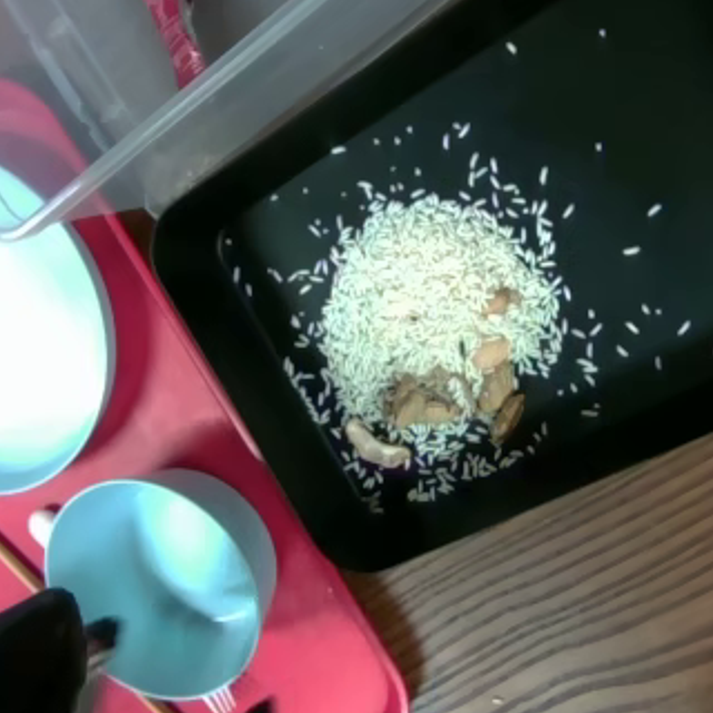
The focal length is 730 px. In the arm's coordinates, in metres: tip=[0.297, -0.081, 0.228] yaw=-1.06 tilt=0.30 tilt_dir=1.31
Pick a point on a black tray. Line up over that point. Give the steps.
Black tray: pixel (671, 65)
Spot straight below the gripper: (549, 327)
Gap right in the picture ≈ 0.044 m
Gap up in the picture ≈ 0.106 m
Picture right, in the arm's axes = (cos(yaw), sin(yaw)) = (cos(-1.06), sin(-1.06)) = (0.489, -0.872)
Picture up, in the arm's axes = (-sin(yaw), cos(yaw)) = (0.872, 0.489)
Move = gap right × picture right + gap up × picture up = 0.044 × (0.489, -0.872) + 0.106 × (0.872, 0.489) = (0.114, 0.013) m
Goal = tip + move = (0.297, -0.081) + (0.114, 0.013) = (0.411, -0.068) m
Distance to move = √(0.114² + 0.013²) = 0.115 m
Lined up already (within 0.02 m)? 0.115 ≥ 0.02, so no
